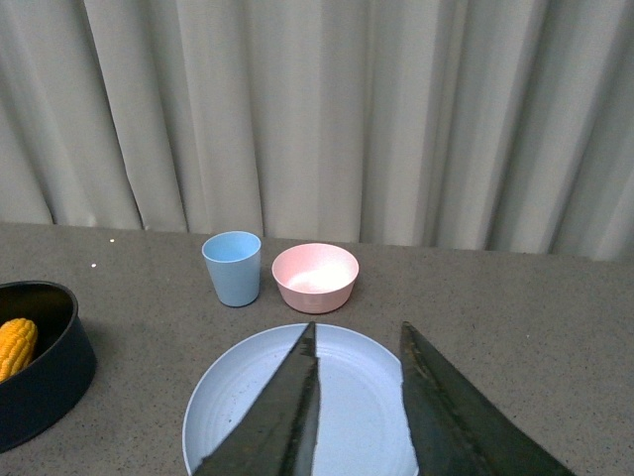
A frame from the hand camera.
Prompt: Estimate how far the surface at column 358, row 142 lies from the surface at column 507, row 80 in the physical scene. I need it in centimeters. Tell me briefly.
Response: That's roughly 22.6 cm.

Prompt: Estimate how far the surface at column 585, row 24 lies from the surface at column 141, row 166 in the physical scene. I need it in centimeters. Tell me briefly.
Response: That's roughly 67.1 cm.

Prompt: Estimate how far the surface at column 535, row 214 lies from the surface at column 14, row 322 in the physical scene. I need it in centimeters. Tell me briefly.
Response: That's roughly 75.2 cm.

Prompt: Which of the two, the surface at column 585, row 24 or the surface at column 535, row 214, is further from the camera? Tell me briefly.
Response: The surface at column 535, row 214 is further.

Prompt: Is the surface at column 469, row 349 less than 100 cm away from where the picture was taken? Reply YES or NO.
Response: YES.

Prompt: Depth estimate for the surface at column 358, row 142, please. I need it in centimeters. Tell me briefly.
Response: Around 62.5 cm.

Prompt: what is distance of the surface at column 507, row 80 to the camera
I need it in centimeters. Tell me briefly.
Response: It's 54.4 cm away.

Prompt: How far is the surface at column 14, row 322 from me, looking through this camera, in centimeters? Tell me briefly.
Response: Around 45.8 cm.

